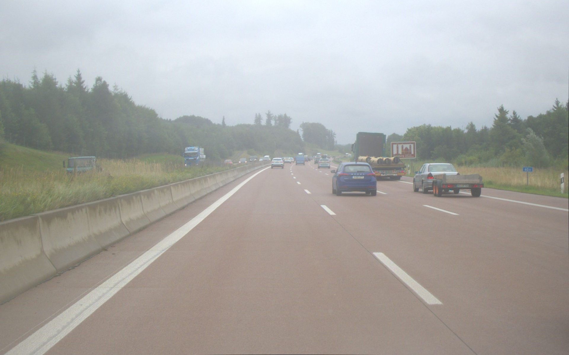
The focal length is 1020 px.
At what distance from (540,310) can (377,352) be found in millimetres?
3079

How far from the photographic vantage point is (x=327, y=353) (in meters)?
8.23

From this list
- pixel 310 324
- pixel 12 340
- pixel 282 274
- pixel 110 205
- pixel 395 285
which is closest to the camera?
pixel 12 340

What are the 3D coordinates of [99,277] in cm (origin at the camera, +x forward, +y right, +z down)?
(1342, -242, 137)

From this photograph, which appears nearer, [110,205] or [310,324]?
[310,324]

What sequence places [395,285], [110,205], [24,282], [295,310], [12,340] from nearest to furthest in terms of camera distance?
[12,340] < [295,310] < [24,282] < [395,285] < [110,205]

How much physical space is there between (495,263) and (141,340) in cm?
794

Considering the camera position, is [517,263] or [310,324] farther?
[517,263]

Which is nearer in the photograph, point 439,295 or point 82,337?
point 82,337

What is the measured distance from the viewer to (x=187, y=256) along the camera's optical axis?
1649cm

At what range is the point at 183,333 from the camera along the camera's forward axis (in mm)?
8993

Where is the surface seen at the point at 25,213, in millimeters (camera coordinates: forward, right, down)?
(12897, -3260, 496)

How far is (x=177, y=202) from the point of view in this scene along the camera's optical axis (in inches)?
1170

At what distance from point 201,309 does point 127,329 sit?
4.49 feet

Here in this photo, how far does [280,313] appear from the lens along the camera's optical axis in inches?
405

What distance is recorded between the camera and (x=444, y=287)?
12.5 metres

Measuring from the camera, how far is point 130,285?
41.0 feet

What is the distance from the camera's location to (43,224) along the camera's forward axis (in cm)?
1307

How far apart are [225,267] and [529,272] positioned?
429cm

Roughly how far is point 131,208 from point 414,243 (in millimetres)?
5876

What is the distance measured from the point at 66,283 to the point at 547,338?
20.9 feet

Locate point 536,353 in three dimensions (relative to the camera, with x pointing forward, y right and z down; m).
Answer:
(8.23, 2.05, 1.45)

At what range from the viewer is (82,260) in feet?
48.4
